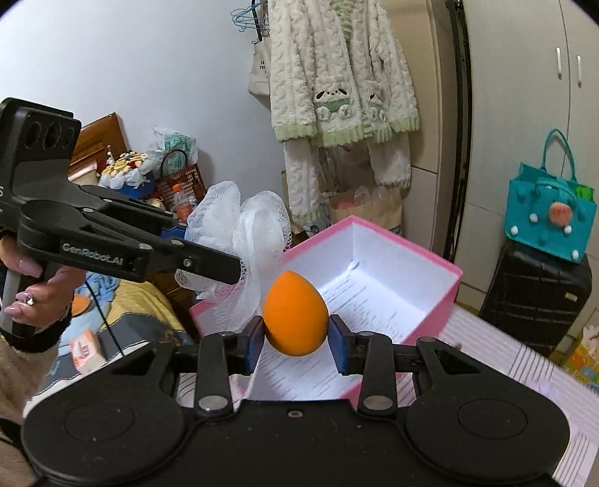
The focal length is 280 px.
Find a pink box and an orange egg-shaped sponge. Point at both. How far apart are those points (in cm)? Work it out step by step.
Pink box: pixel (385, 284), depth: about 44.4 cm
Orange egg-shaped sponge: pixel (294, 311), depth: about 13.8 cm
Difference in the image plane: about 15.1 cm
Depth difference = 44.4 - 13.8 = 30.6 cm
Total distance = sqrt(difference in the image plane^2 + depth difference^2) = sqrt(15.1^2 + 30.6^2) = 34.1 cm
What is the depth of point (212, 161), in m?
1.32
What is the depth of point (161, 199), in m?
1.10
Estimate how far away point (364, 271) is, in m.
0.48
